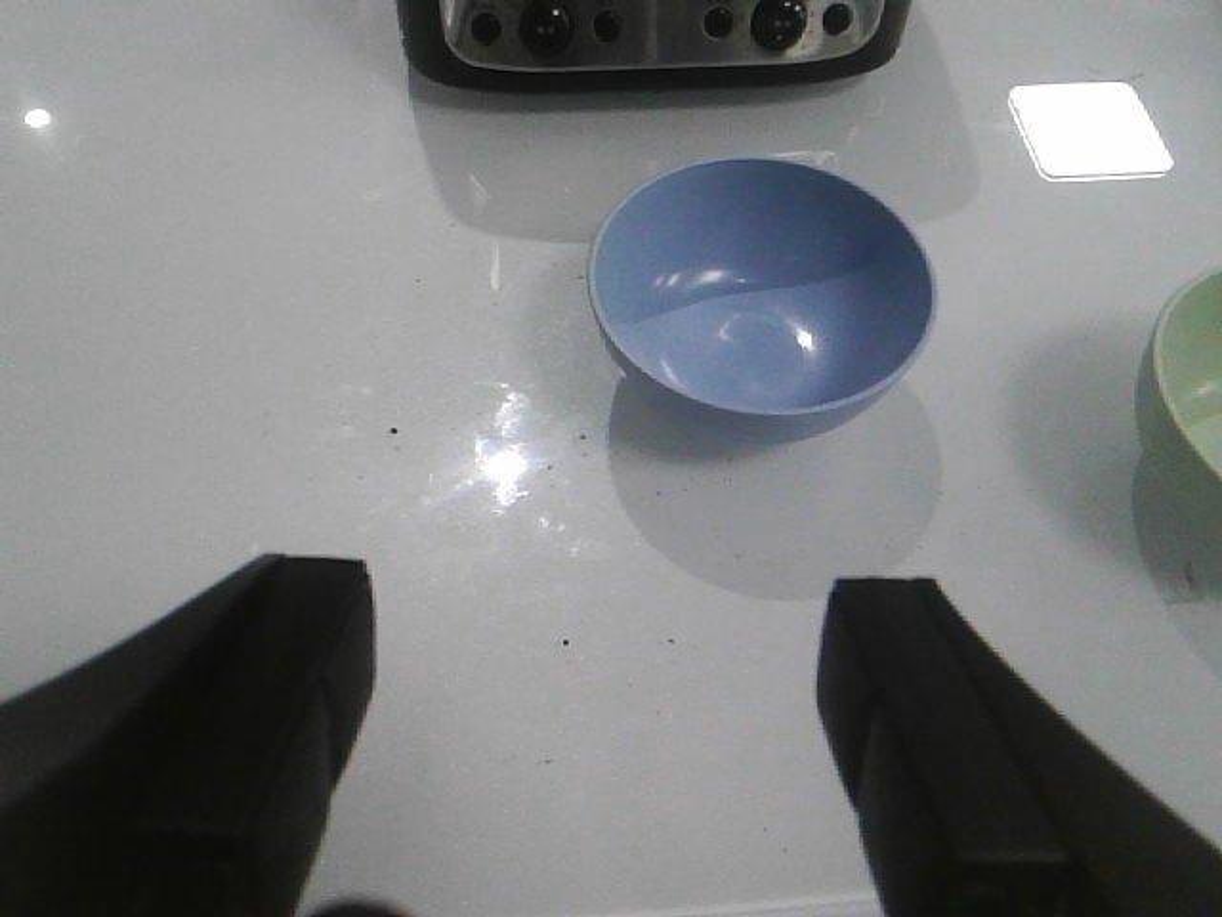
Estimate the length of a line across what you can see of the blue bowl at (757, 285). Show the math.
Physical size ~ 13.4 cm
Edges: (595, 246), (928, 329)
Size in the image = sqrt((928 - 595)**2 + (329 - 246)**2) = 343 px
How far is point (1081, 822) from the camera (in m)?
0.073
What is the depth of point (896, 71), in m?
0.531
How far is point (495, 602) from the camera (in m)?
0.347
